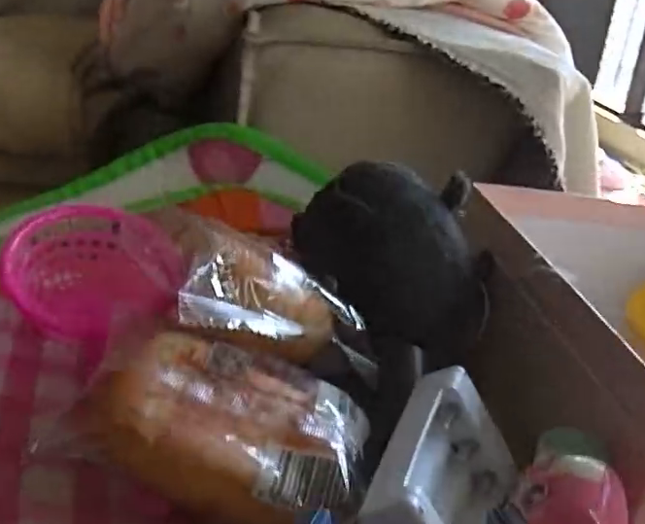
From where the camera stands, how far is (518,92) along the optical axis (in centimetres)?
43.9

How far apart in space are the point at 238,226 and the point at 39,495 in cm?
23.9

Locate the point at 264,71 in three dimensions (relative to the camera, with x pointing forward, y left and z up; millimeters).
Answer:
(451, 38, 121)

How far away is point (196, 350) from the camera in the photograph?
23.3 cm

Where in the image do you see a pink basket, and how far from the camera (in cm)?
(84,270), 30.7 cm

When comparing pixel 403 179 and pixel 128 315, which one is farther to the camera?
pixel 403 179

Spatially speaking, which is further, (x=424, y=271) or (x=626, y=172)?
(x=626, y=172)

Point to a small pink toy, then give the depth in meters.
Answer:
(573, 495), 0.183 meters

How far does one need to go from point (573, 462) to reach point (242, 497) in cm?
9.6

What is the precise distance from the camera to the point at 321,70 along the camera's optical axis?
45.4 centimetres

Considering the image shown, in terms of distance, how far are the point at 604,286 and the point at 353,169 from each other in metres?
0.183

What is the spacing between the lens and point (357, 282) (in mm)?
288

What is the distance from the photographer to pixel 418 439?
0.206m

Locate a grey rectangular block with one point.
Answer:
(432, 490)

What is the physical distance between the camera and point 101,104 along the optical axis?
627mm

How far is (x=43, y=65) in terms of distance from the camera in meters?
0.608

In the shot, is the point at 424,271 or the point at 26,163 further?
the point at 26,163

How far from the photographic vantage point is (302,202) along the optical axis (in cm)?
47.1

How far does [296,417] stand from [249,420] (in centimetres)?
1.6

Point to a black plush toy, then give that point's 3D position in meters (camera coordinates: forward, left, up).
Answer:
(392, 256), at (0.285, -0.028, 0.002)

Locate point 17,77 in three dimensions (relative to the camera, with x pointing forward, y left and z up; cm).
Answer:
(59.0, 27.0, 16.6)
